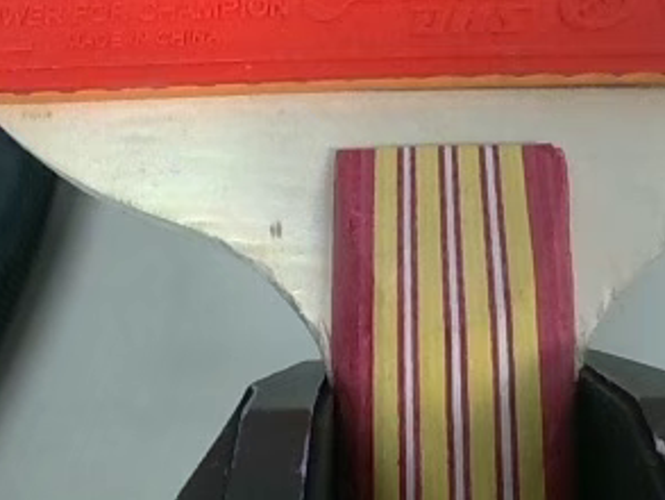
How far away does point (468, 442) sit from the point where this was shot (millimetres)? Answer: 83 millimetres from the camera.
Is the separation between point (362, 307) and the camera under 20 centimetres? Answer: yes
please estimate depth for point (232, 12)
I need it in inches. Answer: Maybe 4.2 inches.
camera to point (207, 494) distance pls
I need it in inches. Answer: I'd say 2.7 inches.
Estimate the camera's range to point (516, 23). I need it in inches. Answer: 4.1 inches from the camera.
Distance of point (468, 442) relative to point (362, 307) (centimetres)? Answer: I'd say 1.7 centimetres.
